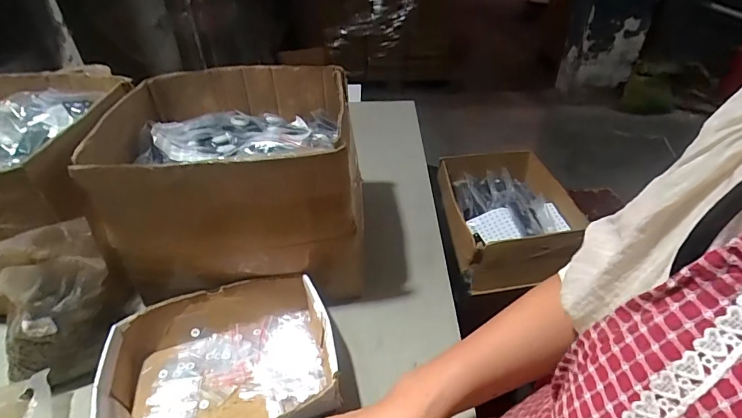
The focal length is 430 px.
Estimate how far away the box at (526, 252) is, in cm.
100.1
